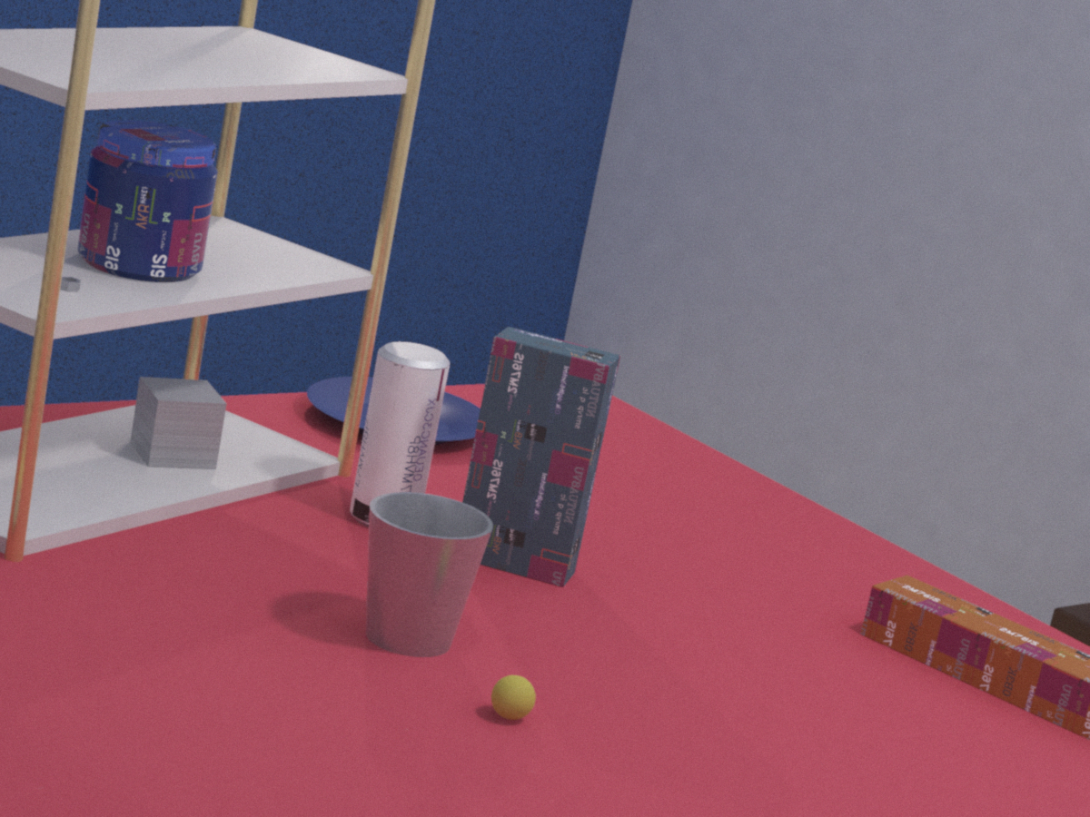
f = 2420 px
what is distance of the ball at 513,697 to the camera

about 4.9 ft

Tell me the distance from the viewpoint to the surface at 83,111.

about 5.0 ft

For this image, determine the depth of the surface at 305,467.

about 6.1 ft

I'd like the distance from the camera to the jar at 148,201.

about 5.5 ft

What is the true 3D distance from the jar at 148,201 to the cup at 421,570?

about 1.1 ft

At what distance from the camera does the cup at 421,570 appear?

about 5.1 ft

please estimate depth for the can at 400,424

about 5.8 ft

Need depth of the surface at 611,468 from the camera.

about 6.7 ft

